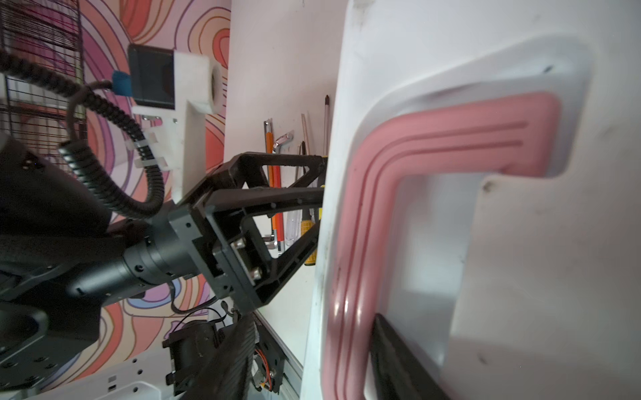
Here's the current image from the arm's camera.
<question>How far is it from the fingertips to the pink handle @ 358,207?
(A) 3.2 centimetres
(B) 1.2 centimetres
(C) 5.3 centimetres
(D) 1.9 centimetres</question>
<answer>C</answer>
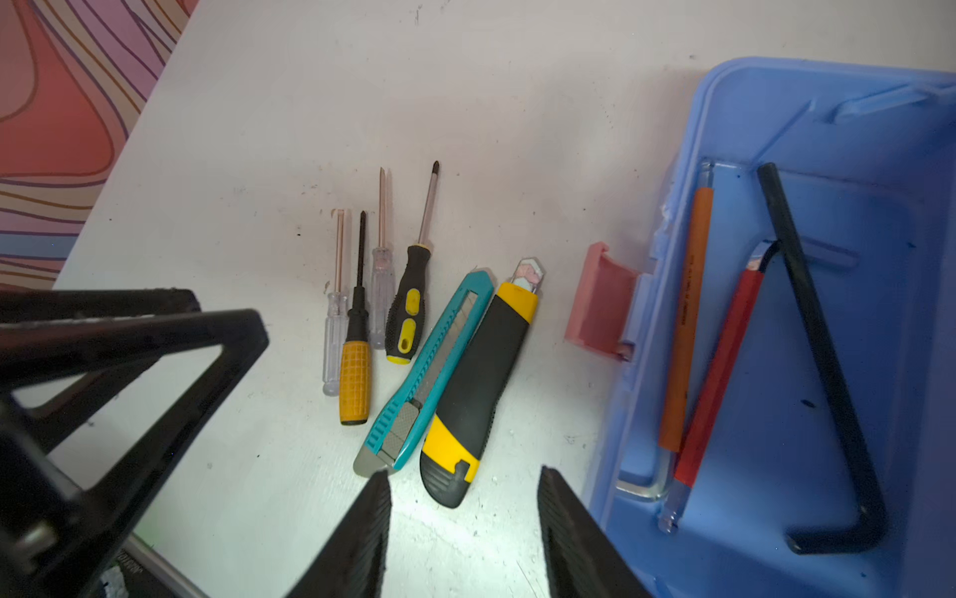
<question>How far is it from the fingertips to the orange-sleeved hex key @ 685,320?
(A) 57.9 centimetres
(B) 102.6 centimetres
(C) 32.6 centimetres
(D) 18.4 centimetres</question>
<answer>D</answer>
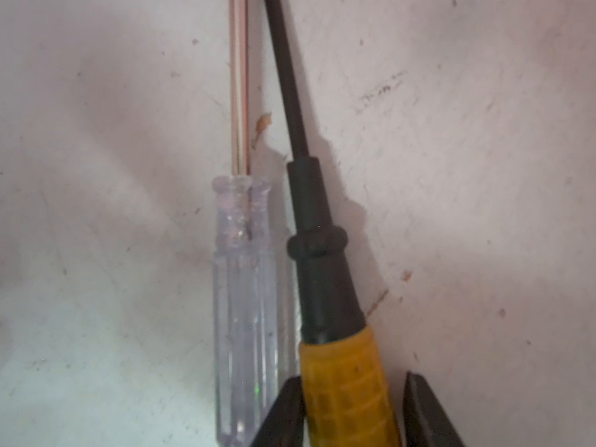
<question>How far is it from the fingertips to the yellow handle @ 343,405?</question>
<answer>1.6 centimetres</answer>
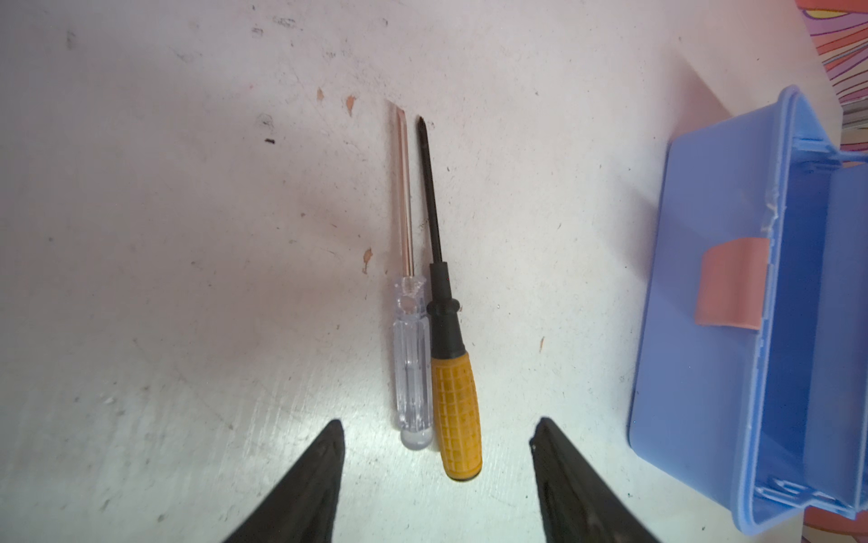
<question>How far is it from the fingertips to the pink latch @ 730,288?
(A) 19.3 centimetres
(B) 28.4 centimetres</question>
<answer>A</answer>
